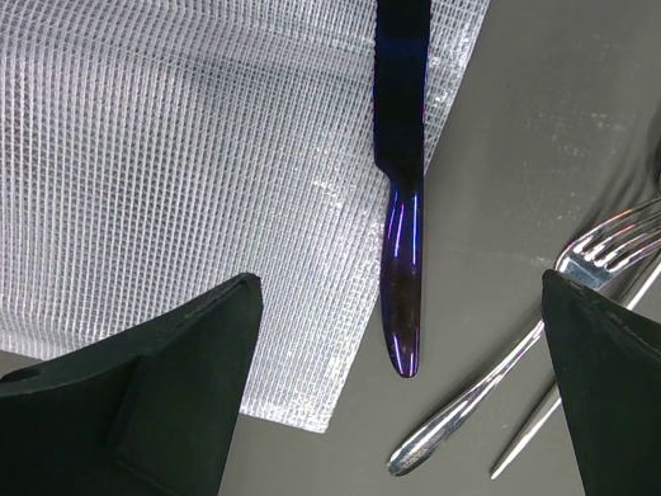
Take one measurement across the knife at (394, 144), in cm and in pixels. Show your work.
Physical size: about 1.8 cm
Endpoints: (373, 144), (422, 146)
Size in the image = sqrt((422 - 373)^2 + (146 - 144)^2) = 49 px
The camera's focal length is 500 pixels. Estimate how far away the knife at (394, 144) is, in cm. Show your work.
Distance = focal length * physical size / size in the image = 500 * 1.8 / 49 = 18.4 cm
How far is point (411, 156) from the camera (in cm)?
18.6
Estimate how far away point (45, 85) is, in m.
0.178
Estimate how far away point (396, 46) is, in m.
0.171
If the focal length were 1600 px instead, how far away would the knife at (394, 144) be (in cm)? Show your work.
Distance = focal length * physical size / size in the image = 1600 * 1.8 / 49 = 58.8 cm
